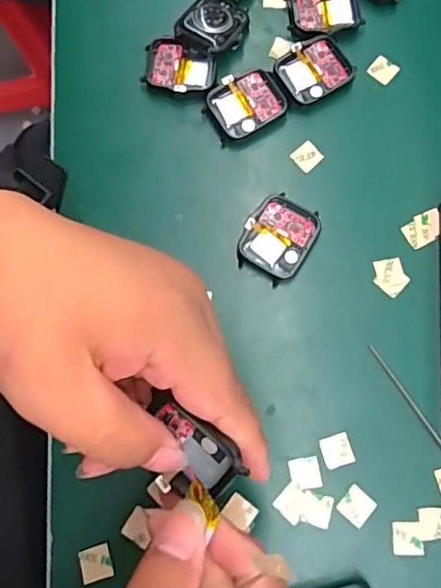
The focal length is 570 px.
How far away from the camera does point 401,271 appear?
325 mm

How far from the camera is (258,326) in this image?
0.325 meters

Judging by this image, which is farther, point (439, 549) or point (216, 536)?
point (439, 549)

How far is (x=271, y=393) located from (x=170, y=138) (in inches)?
6.42

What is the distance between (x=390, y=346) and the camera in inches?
12.55

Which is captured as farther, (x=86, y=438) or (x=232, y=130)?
(x=232, y=130)

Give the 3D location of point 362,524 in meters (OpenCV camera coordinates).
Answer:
(0.074, 0.117, 0.307)

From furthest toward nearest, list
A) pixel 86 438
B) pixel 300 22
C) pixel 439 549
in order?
pixel 300 22
pixel 439 549
pixel 86 438

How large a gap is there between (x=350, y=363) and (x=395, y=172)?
11.8cm

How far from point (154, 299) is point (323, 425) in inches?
5.90

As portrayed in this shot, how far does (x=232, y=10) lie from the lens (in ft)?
1.128

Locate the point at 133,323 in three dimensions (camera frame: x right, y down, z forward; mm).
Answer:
(-30, 10, 204)

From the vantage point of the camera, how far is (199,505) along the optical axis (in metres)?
0.225

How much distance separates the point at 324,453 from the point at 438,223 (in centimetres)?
14.7

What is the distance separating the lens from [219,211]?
1.108ft

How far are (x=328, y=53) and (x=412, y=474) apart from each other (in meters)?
0.248

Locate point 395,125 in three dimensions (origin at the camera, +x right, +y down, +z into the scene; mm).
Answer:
(109, -105, 340)

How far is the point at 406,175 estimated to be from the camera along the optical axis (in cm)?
33.5

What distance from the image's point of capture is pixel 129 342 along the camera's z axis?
0.203 meters

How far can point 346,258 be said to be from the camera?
0.329 m

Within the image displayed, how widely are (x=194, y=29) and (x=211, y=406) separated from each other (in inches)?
9.23

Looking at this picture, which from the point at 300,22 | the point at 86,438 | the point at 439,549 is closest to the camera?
the point at 86,438

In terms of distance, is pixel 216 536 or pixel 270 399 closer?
pixel 216 536
